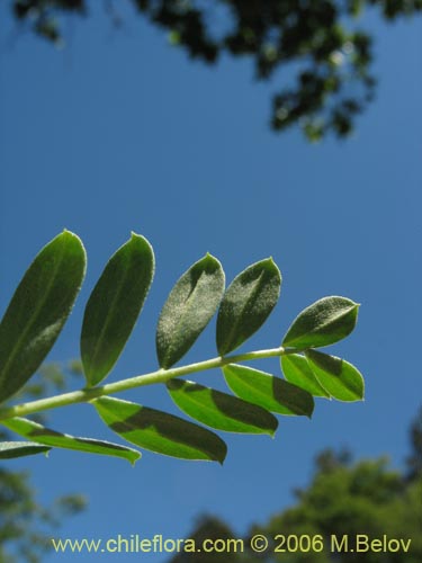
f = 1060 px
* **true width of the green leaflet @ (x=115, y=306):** 0.6 cm
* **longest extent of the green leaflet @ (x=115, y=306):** 1.7 cm
